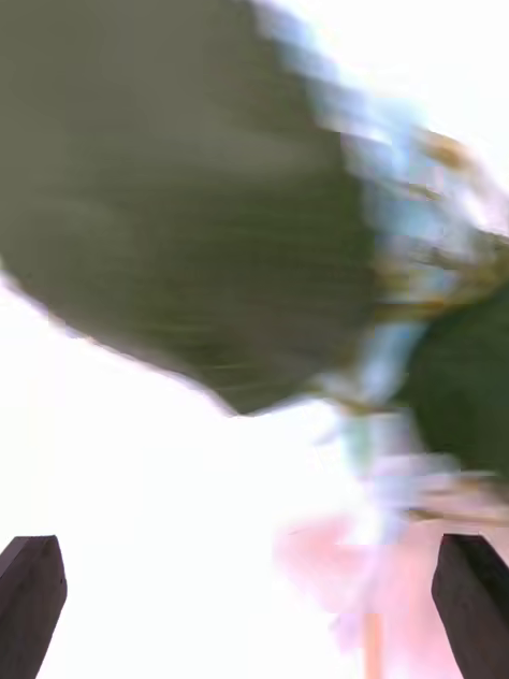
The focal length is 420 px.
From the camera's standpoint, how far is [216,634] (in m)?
0.192

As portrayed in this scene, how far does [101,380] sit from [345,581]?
0.461 feet

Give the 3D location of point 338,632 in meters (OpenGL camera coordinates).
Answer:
(0.038, -0.132, -0.189)

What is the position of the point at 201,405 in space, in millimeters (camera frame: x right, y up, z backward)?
(-23, -29, -183)

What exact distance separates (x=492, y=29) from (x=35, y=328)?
0.218 m

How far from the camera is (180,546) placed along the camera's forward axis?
191 mm

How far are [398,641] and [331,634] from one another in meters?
0.030

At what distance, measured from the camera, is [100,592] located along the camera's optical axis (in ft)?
0.646

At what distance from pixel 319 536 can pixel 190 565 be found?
0.061 meters

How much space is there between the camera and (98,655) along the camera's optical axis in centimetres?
20.0

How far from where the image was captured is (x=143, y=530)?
192 millimetres

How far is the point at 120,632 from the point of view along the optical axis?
0.650 ft

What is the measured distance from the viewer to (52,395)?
0.621 ft

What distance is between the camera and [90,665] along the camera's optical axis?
0.659ft

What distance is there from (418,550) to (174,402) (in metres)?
0.124

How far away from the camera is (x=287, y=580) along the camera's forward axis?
189 mm

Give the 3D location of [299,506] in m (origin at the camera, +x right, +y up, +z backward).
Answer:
(0.020, -0.073, -0.185)

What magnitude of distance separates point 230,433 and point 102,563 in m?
0.089
